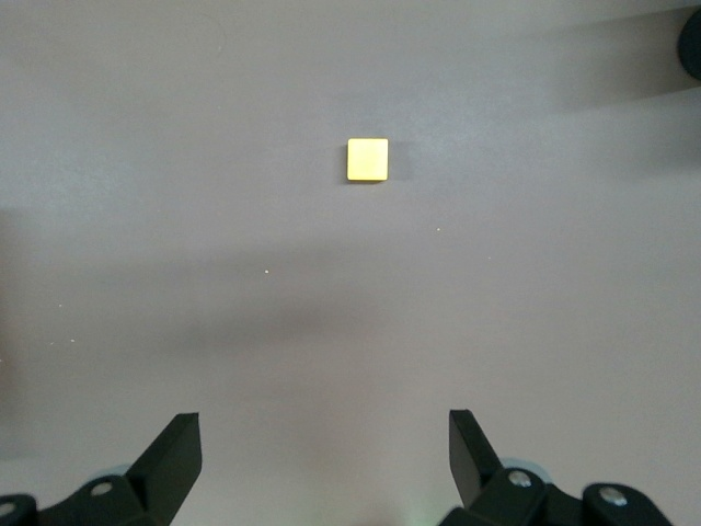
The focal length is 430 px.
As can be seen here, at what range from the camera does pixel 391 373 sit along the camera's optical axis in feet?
2.041

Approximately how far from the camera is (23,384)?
0.643 metres

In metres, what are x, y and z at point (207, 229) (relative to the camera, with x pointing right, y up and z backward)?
(-0.204, 0.049, -0.592)

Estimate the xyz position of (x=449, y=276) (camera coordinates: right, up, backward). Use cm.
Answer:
(13.5, -1.7, -59.4)

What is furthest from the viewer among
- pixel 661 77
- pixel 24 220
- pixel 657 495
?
pixel 657 495

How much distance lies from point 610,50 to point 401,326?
17.67 inches

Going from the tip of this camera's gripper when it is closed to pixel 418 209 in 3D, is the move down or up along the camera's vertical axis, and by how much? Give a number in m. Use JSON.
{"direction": "up", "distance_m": 0.134}

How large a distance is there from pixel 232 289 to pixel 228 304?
0.88 inches

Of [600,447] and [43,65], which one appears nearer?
[43,65]

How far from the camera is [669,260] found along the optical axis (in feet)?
1.900

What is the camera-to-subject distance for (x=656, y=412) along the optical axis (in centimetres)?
62.0

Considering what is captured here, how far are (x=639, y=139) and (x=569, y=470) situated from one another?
490mm

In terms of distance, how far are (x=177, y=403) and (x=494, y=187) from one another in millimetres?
560

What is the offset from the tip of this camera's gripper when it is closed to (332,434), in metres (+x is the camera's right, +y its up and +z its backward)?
(-0.021, -0.198, -0.479)

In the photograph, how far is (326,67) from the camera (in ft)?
1.801

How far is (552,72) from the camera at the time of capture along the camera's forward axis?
54.0 centimetres

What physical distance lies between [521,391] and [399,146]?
1.300ft

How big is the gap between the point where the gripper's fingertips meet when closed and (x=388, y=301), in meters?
0.443

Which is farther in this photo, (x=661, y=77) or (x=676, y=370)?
(x=676, y=370)

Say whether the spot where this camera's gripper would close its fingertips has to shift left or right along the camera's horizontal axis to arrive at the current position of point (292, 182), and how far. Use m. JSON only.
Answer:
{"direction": "left", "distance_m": 0.071}

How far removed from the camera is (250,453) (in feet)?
2.143

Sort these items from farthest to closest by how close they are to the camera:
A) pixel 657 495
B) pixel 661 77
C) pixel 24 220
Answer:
1. pixel 657 495
2. pixel 24 220
3. pixel 661 77

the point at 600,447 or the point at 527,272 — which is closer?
the point at 527,272

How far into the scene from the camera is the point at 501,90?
1.794 feet

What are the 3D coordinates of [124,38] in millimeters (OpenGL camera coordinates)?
(-299, 295, -548)

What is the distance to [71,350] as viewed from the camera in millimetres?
631

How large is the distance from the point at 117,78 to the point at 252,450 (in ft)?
1.857
